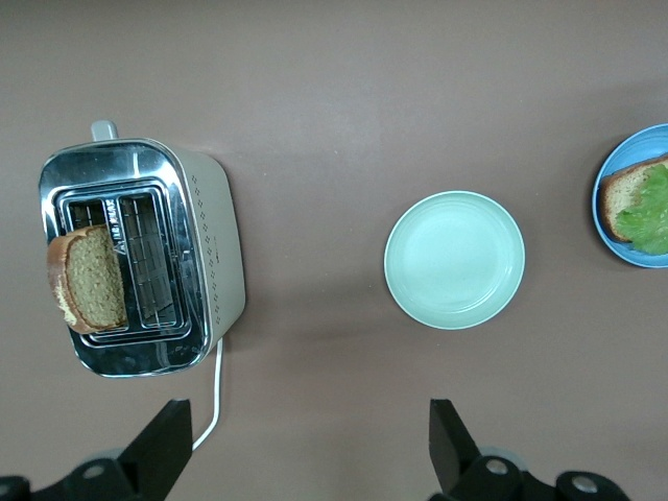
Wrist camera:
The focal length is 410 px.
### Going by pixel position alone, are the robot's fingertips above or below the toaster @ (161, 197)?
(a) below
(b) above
(a)

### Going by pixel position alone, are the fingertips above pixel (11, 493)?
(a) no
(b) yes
(b)

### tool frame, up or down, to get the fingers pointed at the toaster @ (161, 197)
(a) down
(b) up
(b)

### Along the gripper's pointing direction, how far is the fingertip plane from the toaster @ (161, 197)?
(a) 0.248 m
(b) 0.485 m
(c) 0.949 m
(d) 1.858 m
(a)

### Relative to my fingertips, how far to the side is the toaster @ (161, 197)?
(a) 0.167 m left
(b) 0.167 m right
(a)

